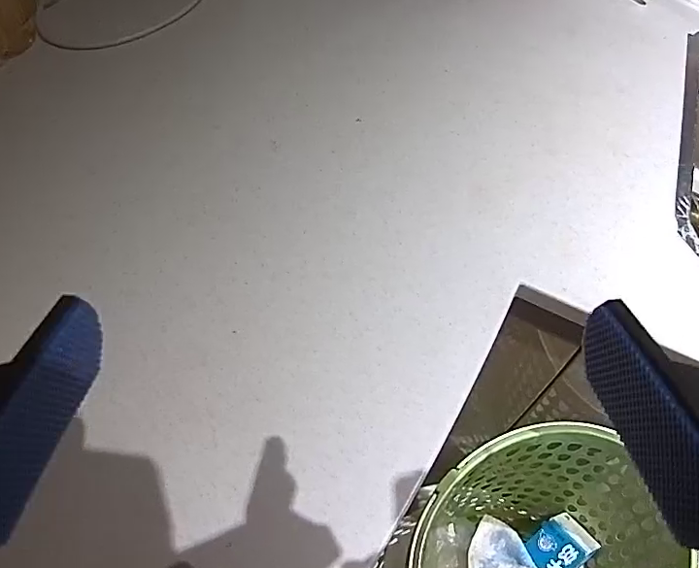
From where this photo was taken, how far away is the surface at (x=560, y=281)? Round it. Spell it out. forty-one centimetres
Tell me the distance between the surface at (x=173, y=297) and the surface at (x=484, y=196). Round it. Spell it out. twenty-four centimetres
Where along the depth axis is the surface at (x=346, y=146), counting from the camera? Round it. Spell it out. forty-seven centimetres
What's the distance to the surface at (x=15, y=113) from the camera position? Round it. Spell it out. forty-seven centimetres
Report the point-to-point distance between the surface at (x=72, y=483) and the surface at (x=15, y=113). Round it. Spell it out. thirty-four centimetres
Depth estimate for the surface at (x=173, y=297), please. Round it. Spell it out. thirty-nine centimetres
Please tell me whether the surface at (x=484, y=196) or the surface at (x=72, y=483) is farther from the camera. the surface at (x=484, y=196)
